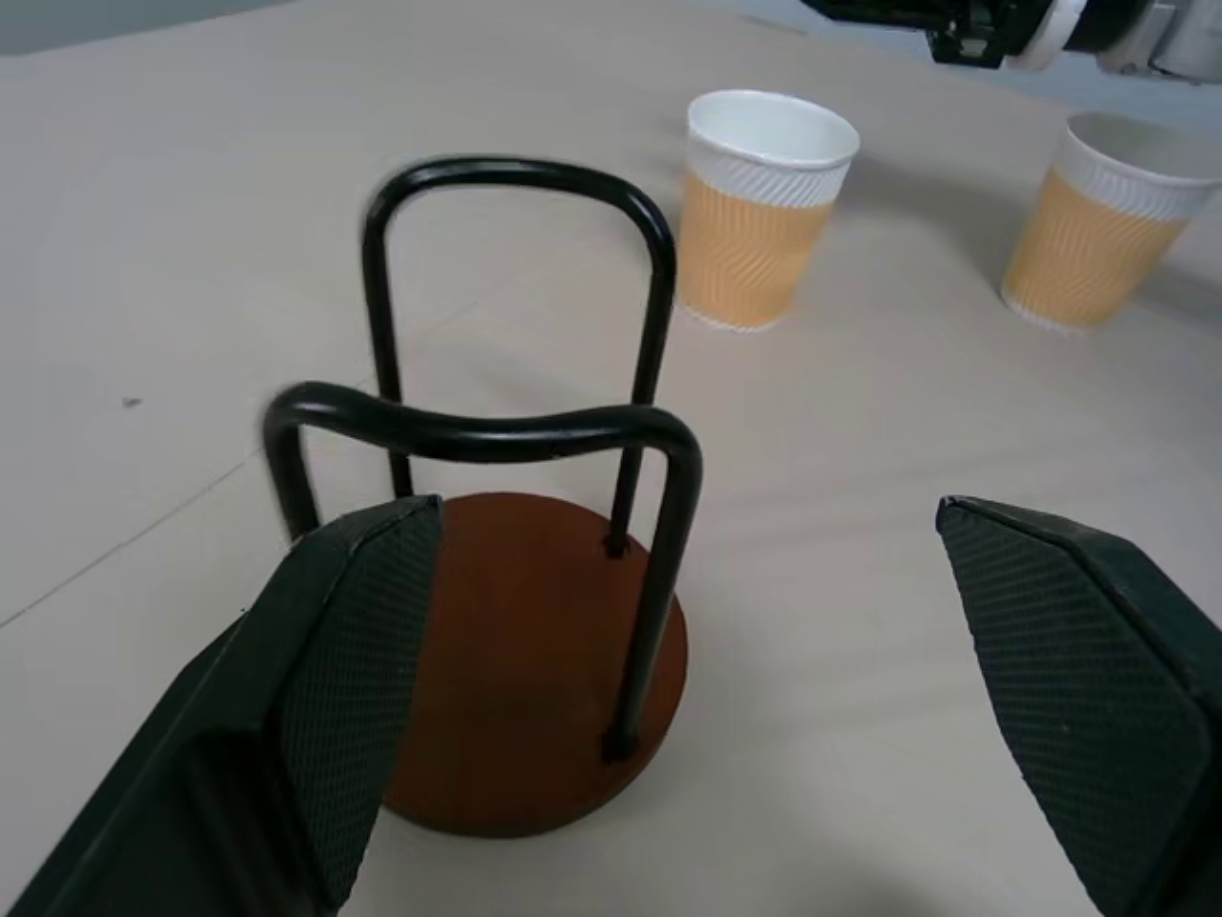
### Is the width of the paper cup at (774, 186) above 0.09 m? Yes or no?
no

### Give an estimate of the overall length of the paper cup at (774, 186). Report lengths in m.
Estimated 0.102 m.

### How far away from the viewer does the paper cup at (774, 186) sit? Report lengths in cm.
29.6 cm.

